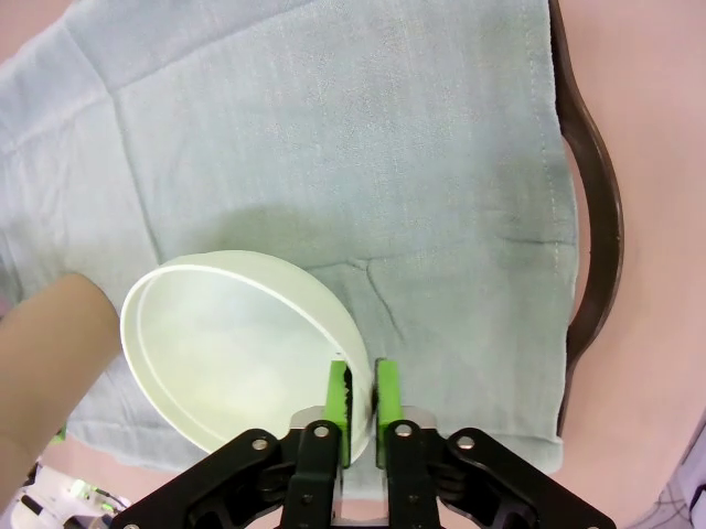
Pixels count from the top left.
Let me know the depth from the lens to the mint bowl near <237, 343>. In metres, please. approx. 0.184 m
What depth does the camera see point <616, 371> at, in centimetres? approx. 16.5 cm
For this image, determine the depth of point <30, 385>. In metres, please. approx. 0.160 m
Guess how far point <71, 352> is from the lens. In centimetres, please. approx. 19.5 cm
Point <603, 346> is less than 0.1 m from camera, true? no
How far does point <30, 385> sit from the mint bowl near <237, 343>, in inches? approx. 4.7 in
